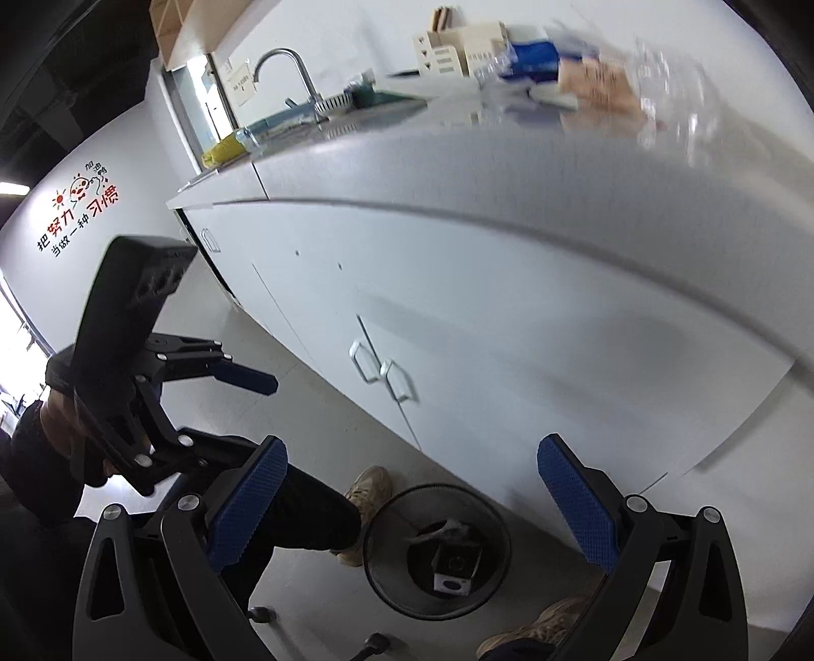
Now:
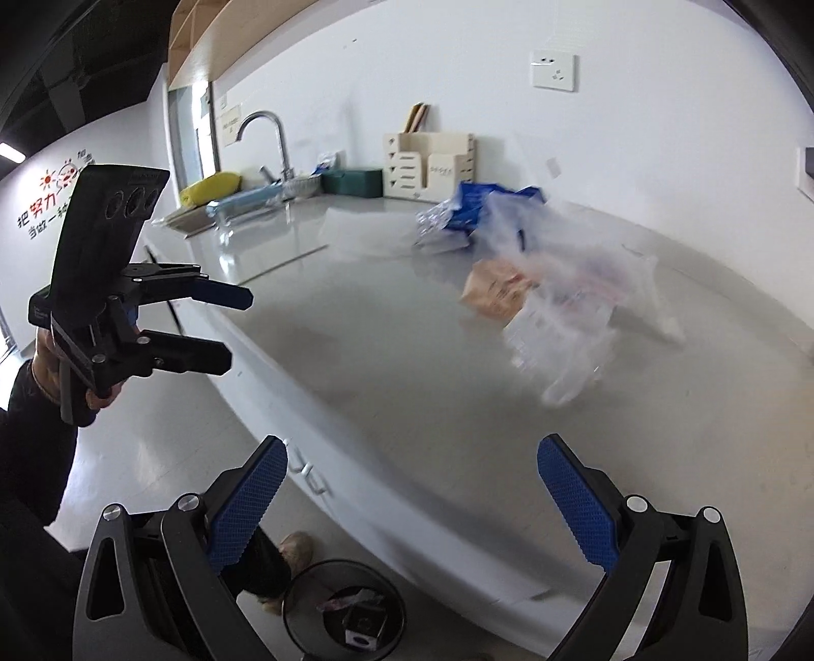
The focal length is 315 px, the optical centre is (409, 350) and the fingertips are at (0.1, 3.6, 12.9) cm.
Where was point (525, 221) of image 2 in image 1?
[590, 45]
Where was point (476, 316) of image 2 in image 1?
[580, 104]
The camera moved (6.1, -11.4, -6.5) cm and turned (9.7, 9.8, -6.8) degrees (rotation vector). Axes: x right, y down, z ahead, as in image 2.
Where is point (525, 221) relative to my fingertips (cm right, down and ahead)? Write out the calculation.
Same point in image 1: (590, 45)
Lens distortion: too large to triangulate
Estimated depth ≈ 29.5 cm
Right of the camera ≈ 12.2 cm
Down from the camera ≈ -13.6 cm
From the fingertips = (right, down, depth) - fingertips = (12.2, -13.6, 29.5) - (0.1, 3.6, 12.9) = (12.1, -17.2, 16.6) cm
Between the fingers? no
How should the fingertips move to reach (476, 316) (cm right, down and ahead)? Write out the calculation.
Same point in image 1: (580, 104)
Lens distortion: too large to triangulate
Estimated depth ≈ 28.1 cm
Right of the camera = (x - centre x) × depth / focal length = (476 - 409) × 28.1 / 315 = 6.0 cm
Down from the camera = (y - centre y) × depth / focal length = (316 - 350) × 28.1 / 315 = -3.0 cm
From the fingertips = (right, down, depth) - fingertips = (6.0, -3.0, 28.1) - (0.1, 3.6, 12.9) = (5.9, -6.6, 15.2) cm
Between the fingers? no
